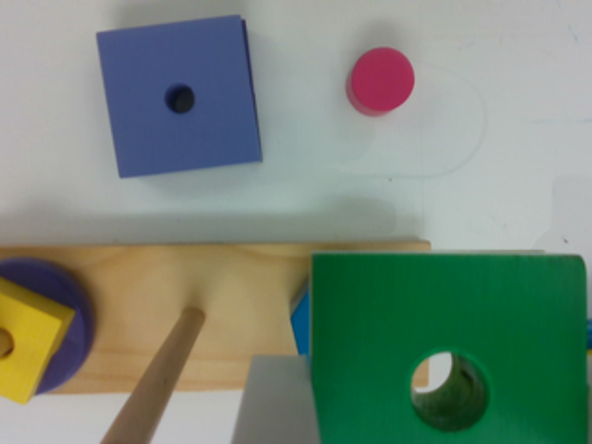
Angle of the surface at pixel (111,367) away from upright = 89°
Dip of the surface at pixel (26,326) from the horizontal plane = 4°
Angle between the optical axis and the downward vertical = 5°
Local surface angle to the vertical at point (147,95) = 89°
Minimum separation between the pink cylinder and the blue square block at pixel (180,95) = 2.1 inches
